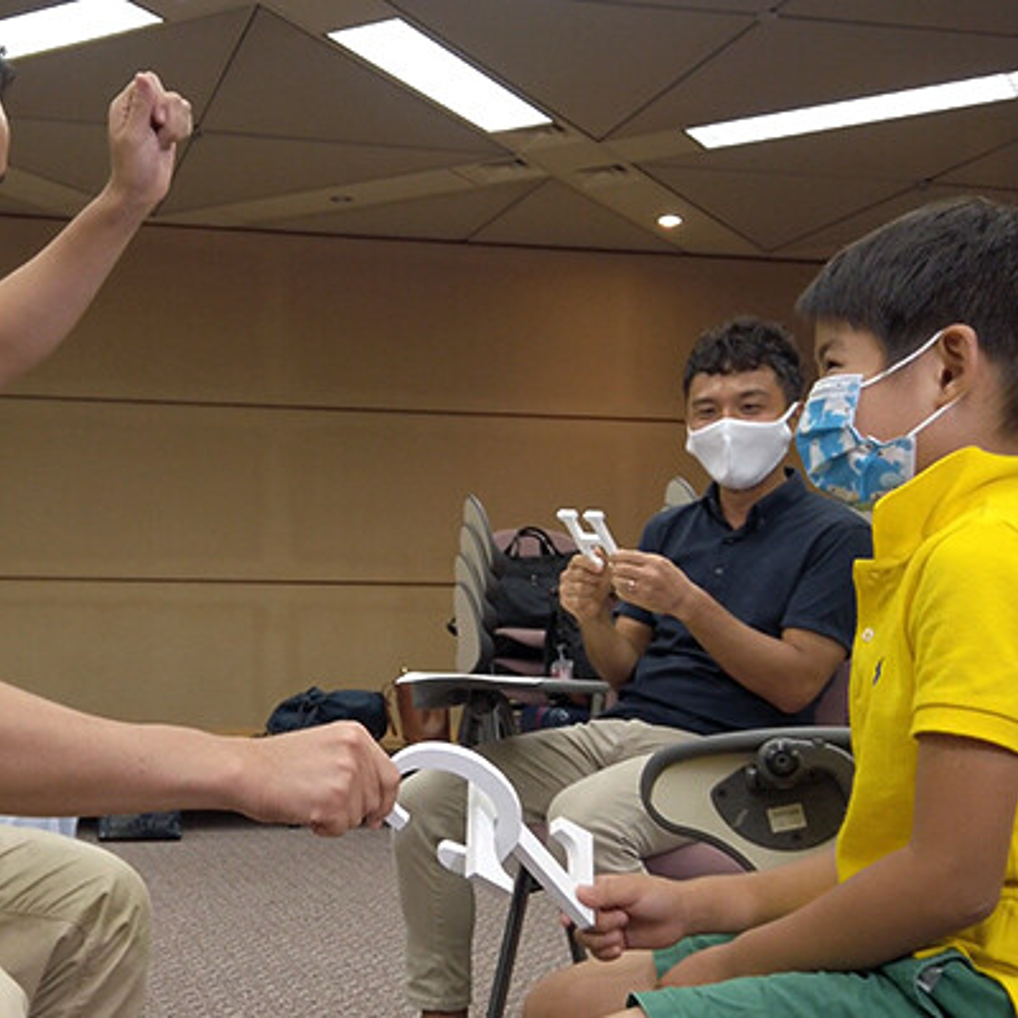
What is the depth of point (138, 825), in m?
5.148
